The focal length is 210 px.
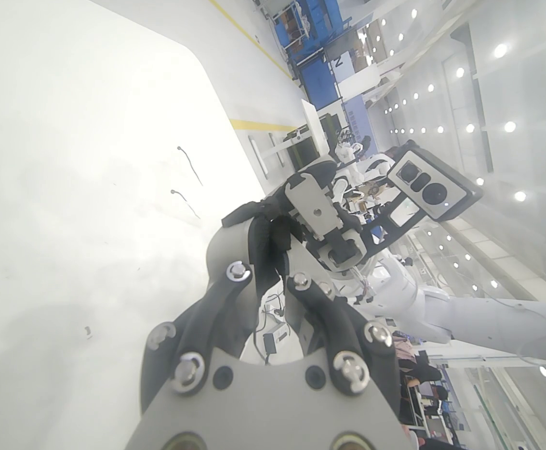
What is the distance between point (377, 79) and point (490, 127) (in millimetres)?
2778

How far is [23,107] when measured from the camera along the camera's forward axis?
220 mm

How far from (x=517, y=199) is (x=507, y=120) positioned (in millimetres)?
1493

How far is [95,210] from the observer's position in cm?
24.9

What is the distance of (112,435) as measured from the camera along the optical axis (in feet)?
0.669

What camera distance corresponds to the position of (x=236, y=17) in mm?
3033

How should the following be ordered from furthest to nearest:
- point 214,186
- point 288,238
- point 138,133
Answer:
point 214,186
point 138,133
point 288,238

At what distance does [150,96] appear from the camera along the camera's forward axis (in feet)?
1.236

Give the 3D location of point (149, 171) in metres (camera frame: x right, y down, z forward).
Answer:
(-0.189, -0.082, 0.330)

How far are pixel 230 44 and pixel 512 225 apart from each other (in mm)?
5981

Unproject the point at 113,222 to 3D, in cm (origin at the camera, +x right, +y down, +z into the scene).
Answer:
(-19.4, -0.4, 26.2)

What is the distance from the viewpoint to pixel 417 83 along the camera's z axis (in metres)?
5.554

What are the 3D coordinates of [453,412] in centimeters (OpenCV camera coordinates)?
(336.0, 348.8, 398.4)

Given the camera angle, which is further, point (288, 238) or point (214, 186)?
point (214, 186)

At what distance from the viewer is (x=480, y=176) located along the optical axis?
468.4 centimetres

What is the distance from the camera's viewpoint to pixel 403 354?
11.009 ft

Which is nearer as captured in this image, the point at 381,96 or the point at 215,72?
the point at 215,72

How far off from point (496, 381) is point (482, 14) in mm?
6926

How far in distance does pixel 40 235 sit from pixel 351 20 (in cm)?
669.6

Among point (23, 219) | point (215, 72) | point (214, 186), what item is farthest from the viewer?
point (215, 72)

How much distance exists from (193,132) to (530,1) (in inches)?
230.36

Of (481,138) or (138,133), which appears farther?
(481,138)

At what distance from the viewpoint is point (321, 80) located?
5.156 metres
